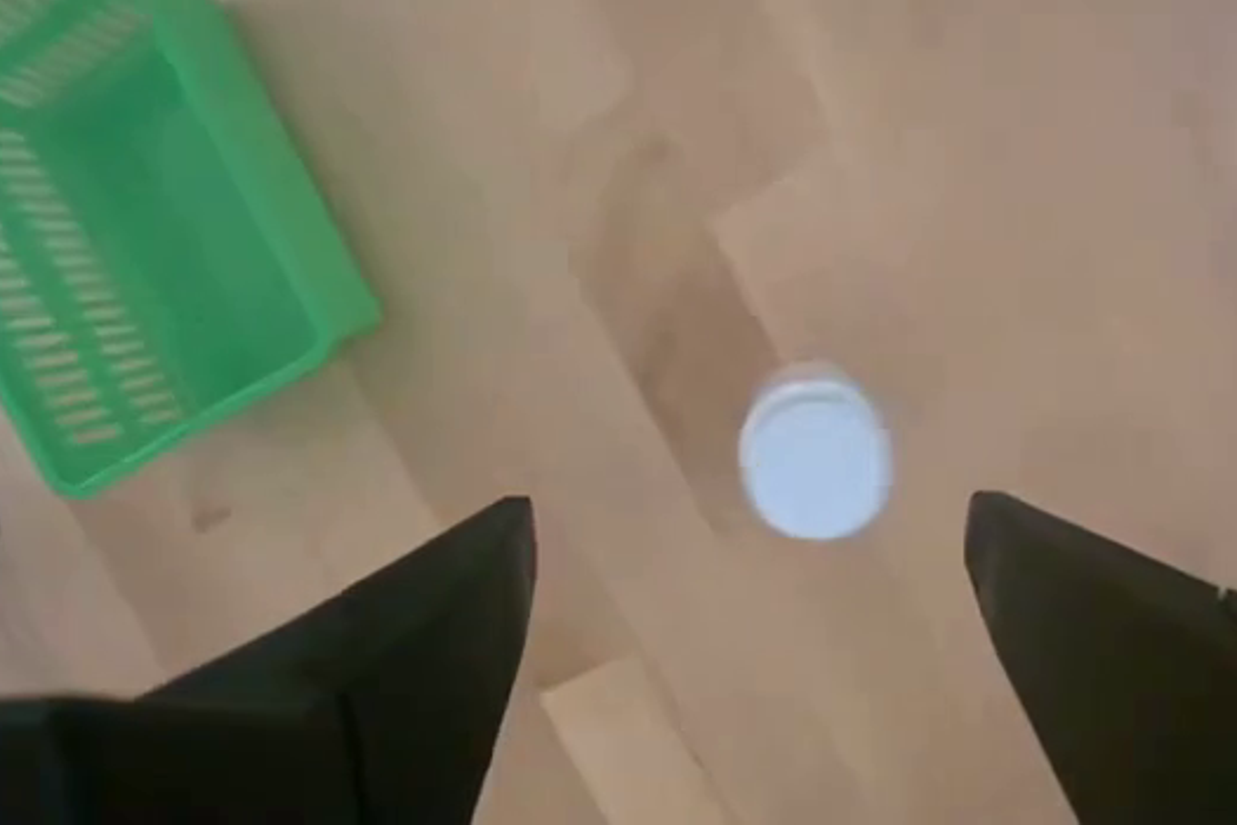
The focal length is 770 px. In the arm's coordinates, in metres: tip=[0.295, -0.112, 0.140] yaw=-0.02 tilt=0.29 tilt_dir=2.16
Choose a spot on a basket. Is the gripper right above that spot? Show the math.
Basket: pixel (149, 284)
Spot straight below the gripper: (778, 432)
Gap right in the picture ≈ -0.240 m
Gap up in the picture ≈ 0.037 m
Picture right, in the arm's axes = (cos(yaw), sin(yaw)) = (cos(-0.02), sin(-0.02)) = (1.000, -0.020)
Picture up, in the arm's axes = (-sin(yaw), cos(yaw)) = (0.020, 1.000)
Move = gap right × picture right + gap up × picture up = -0.240 × (1.000, -0.020) + 0.037 × (0.020, 1.000) = (-0.239, 0.042) m
Target = tip + move = (0.295, -0.112) + (-0.239, 0.042) = (0.056, -0.070) m
Length of the move = √((-0.239)² + 0.042²) = 0.243 m
Lined up (within 0.02 m)? 0.243 ≥ 0.02, so no
